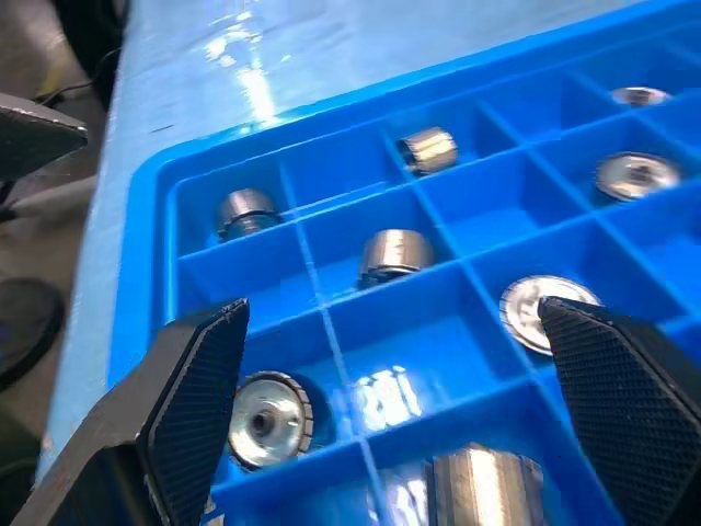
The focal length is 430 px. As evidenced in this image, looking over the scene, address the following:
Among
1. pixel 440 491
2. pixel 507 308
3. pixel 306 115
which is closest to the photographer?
pixel 440 491

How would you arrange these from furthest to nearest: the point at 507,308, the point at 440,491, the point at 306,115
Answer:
the point at 306,115, the point at 507,308, the point at 440,491

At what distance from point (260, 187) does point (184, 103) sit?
0.19 meters

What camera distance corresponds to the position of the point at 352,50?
0.36m

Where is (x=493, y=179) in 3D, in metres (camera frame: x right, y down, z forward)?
(0.067, -0.038, 0.195)

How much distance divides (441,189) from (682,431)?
14.0cm

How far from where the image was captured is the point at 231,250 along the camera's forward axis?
0.18m

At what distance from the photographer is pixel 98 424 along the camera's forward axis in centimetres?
6.1

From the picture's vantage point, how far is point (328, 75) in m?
0.34

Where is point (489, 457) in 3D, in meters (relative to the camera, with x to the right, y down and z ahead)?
(0.039, 0.052, 0.116)

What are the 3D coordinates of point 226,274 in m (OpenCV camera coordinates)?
(-0.050, 0.005, 0.185)

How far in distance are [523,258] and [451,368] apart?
50 millimetres

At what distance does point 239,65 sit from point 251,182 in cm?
21.9

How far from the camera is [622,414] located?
0.245ft

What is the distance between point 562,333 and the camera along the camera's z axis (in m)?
0.10

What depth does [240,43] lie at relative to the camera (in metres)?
0.40

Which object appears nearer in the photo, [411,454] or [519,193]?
[411,454]

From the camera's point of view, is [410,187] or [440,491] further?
[410,187]

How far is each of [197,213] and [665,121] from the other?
222mm

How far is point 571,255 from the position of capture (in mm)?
171

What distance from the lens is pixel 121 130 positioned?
1.120 ft

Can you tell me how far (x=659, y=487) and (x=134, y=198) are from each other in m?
0.19

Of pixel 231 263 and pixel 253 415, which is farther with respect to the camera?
pixel 231 263
